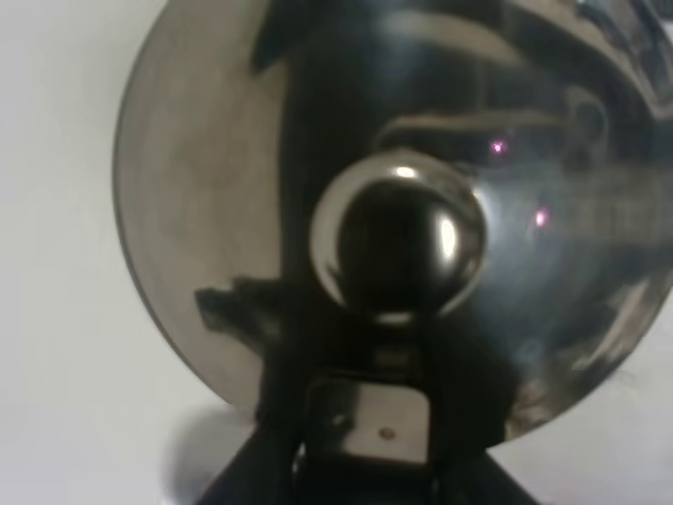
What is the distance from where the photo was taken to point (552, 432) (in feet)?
0.828

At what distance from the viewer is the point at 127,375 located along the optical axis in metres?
0.361

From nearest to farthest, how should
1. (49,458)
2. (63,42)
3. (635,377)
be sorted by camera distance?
(635,377), (63,42), (49,458)

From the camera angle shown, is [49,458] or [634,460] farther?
[49,458]

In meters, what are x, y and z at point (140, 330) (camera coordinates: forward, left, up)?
(0.345, 0.105, -0.043)

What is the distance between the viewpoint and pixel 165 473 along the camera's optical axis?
37.2 centimetres

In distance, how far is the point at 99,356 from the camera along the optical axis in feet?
1.200

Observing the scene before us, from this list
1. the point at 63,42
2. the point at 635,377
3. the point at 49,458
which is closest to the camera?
the point at 635,377

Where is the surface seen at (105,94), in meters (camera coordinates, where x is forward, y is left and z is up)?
(0.303, 0.108, 0.073)

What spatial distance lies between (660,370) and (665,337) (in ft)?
0.043

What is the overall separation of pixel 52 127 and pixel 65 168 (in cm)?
2.1

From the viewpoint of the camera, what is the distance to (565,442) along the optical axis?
251 mm

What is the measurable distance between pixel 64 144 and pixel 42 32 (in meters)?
0.054

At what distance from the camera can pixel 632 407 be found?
0.774 feet

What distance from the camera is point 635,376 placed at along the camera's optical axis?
23.1cm

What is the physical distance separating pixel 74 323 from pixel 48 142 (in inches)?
4.07

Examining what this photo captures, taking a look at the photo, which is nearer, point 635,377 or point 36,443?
point 635,377

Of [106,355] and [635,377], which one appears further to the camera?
[106,355]

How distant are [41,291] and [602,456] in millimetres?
301

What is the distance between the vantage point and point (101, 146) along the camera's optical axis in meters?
0.315

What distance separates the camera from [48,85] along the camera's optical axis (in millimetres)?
317

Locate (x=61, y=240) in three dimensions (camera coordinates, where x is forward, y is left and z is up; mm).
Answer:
(349, 148, 5)

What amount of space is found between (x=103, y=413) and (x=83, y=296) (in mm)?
75
